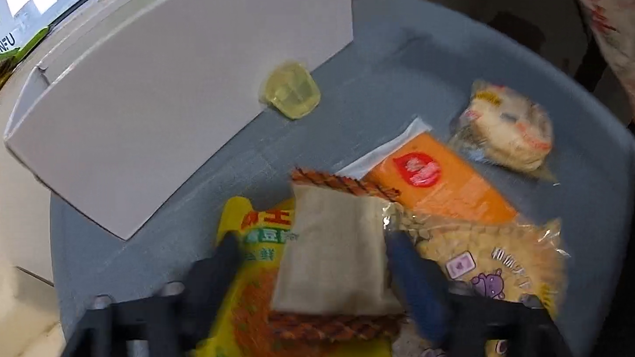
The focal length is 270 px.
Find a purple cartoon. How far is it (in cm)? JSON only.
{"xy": [502, 255], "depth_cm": 9.8}
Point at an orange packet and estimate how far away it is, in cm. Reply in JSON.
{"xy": [445, 185], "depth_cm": 14.4}
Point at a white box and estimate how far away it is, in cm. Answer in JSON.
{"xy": [182, 89], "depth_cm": 14.7}
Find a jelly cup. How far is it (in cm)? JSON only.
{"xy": [292, 91], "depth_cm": 19.5}
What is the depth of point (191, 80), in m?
0.148
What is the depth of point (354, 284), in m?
0.100
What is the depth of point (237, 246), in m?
0.099
